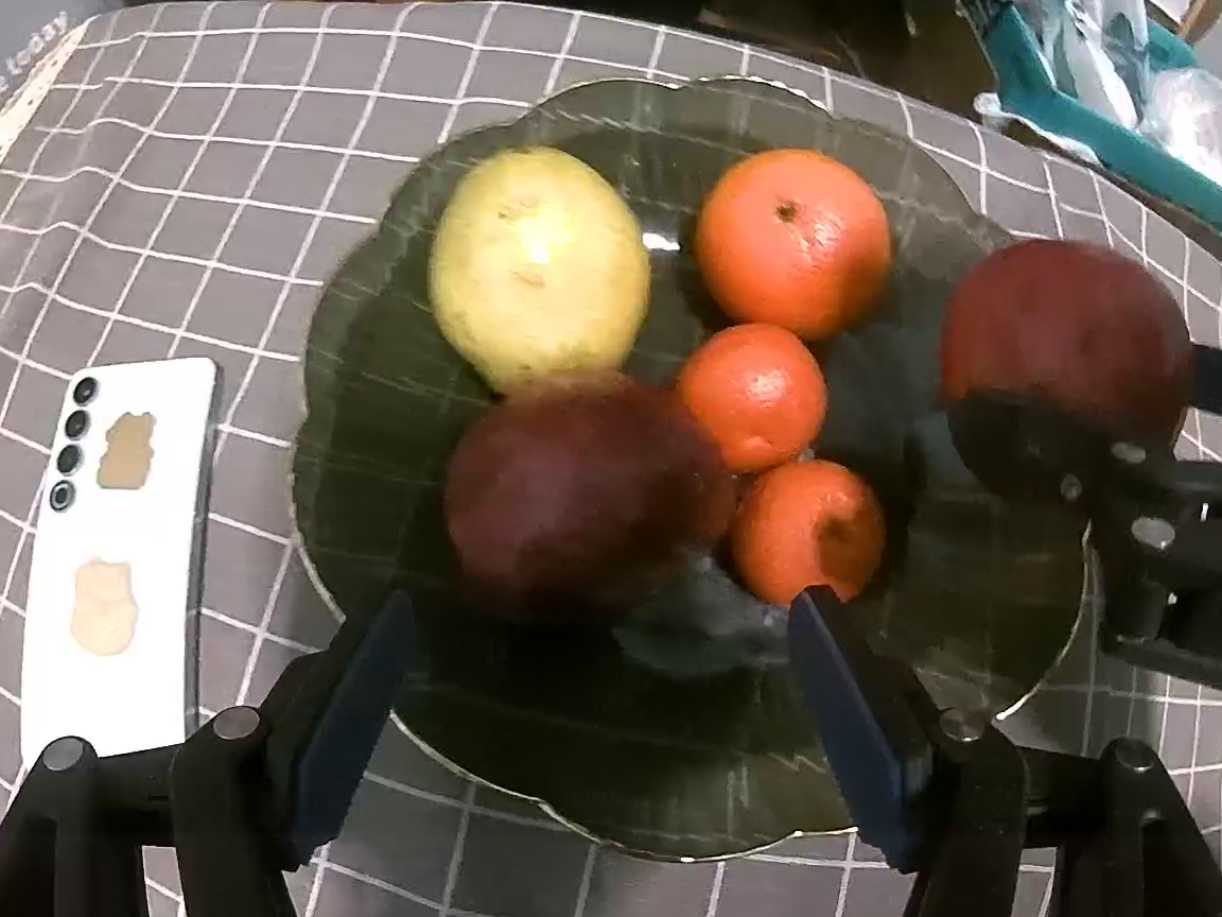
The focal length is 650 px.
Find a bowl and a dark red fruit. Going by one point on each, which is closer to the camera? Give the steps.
Bowl: pixel (662, 732), depth: about 17.3 cm
Dark red fruit: pixel (586, 492), depth: about 14.5 cm
Compare the depths: 14.5 < 17.3
Closer to the camera: dark red fruit
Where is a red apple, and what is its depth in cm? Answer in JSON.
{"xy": [1075, 325], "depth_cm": 11.1}
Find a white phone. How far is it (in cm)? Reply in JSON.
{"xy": [114, 569], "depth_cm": 17.1}
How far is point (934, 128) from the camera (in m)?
0.255
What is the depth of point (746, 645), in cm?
19.0
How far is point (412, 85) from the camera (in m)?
0.255
